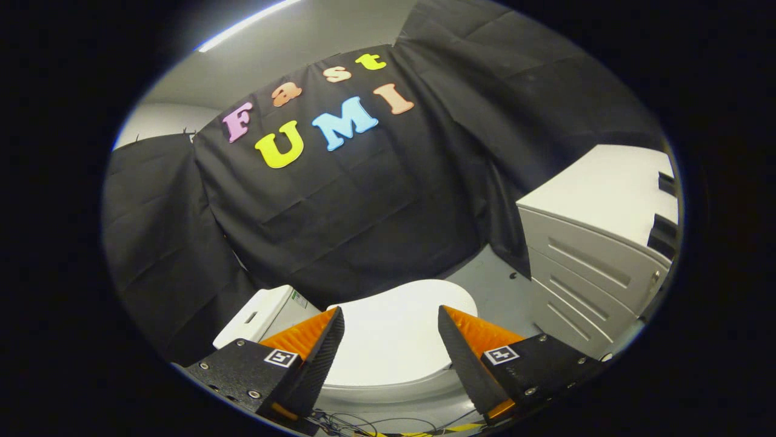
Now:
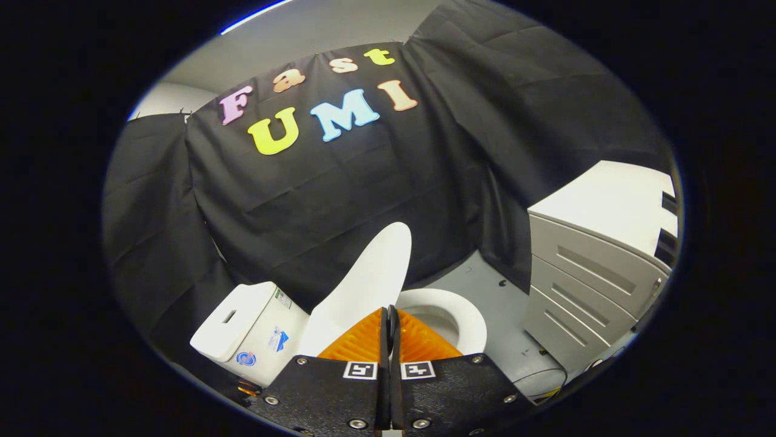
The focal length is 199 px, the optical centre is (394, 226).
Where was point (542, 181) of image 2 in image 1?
[542, 171]
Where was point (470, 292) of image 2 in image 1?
[483, 286]
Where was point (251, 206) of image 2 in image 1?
[267, 218]
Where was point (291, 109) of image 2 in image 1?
[293, 122]
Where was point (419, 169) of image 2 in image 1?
[423, 169]
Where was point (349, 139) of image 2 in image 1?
[352, 146]
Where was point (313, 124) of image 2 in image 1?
[316, 135]
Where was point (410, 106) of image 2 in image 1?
[407, 108]
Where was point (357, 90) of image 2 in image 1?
[354, 97]
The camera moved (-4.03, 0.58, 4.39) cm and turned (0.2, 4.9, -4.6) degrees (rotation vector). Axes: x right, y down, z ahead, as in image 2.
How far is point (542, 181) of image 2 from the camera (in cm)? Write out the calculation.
Same point in image 1: (542, 171)
Lens distortion: too large to triangulate
Depth ≈ 70.3 cm
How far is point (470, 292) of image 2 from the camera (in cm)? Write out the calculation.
Same point in image 1: (483, 286)
Lens distortion: too large to triangulate
Depth ≈ 92.7 cm
